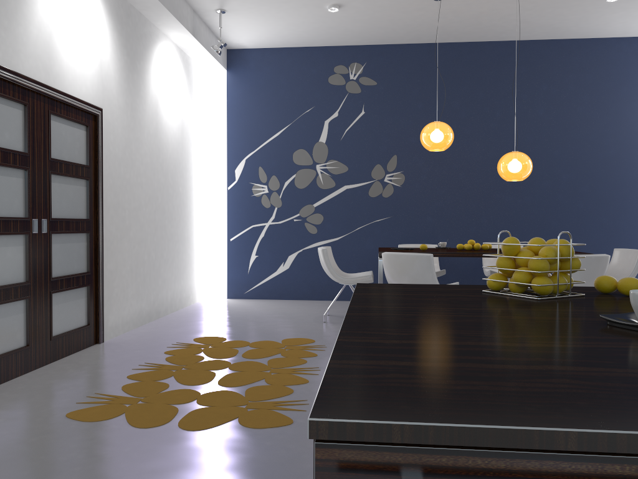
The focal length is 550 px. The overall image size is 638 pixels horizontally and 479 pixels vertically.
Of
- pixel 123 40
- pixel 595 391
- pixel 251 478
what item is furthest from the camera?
pixel 123 40

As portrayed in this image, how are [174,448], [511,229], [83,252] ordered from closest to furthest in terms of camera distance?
1. [174,448]
2. [83,252]
3. [511,229]

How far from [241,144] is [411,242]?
2729mm

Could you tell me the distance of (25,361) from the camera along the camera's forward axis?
3854mm

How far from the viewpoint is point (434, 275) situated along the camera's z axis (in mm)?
4785

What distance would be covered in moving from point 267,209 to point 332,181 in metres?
0.98

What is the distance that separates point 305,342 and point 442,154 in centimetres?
371

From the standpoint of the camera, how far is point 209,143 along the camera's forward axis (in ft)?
26.1

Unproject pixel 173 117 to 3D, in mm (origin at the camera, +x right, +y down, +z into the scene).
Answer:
(-1724, -1443, 6547)

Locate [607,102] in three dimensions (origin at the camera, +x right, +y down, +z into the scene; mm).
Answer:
(3762, -1785, 7212)

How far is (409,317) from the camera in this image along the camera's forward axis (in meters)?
1.13

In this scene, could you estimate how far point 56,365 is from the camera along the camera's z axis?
13.4 feet

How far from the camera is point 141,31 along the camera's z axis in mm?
5640

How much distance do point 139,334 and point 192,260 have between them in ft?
6.93

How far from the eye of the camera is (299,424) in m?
2.90

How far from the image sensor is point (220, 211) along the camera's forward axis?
26.6 ft

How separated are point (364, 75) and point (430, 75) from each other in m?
0.88

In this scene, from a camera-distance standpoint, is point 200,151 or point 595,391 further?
point 200,151

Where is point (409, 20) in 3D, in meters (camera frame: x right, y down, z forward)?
(1.08, -2.62, 6.61)

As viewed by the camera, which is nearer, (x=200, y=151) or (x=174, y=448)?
(x=174, y=448)

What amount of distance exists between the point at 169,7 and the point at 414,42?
3.36 m

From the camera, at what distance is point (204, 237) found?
776 centimetres

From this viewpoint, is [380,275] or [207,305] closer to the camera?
[380,275]
